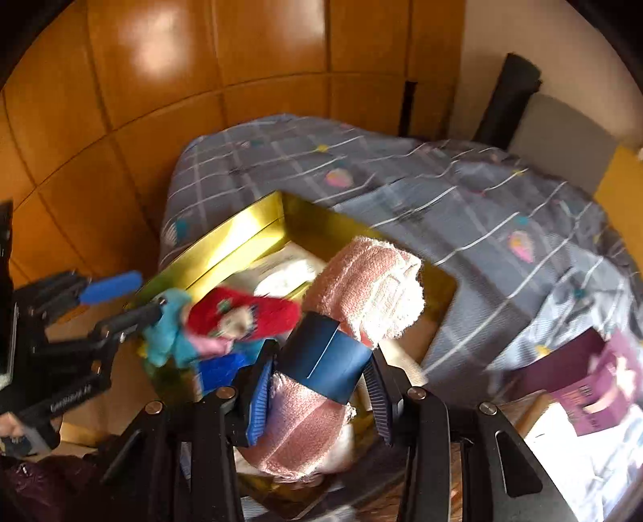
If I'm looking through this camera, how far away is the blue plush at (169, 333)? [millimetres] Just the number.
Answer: 202
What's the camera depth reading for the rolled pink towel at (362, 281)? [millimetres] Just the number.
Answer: 100
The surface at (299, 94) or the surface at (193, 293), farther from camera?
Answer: surface at (299, 94)
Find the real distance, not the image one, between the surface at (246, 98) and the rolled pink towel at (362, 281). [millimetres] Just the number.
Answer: 847
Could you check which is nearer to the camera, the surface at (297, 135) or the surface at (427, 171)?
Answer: surface at (427, 171)
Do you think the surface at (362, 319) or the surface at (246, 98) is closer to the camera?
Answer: surface at (362, 319)
